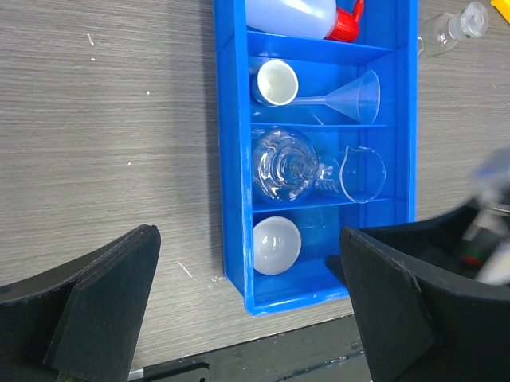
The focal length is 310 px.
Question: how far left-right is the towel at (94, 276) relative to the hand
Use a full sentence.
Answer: I don't see any towel in this image.

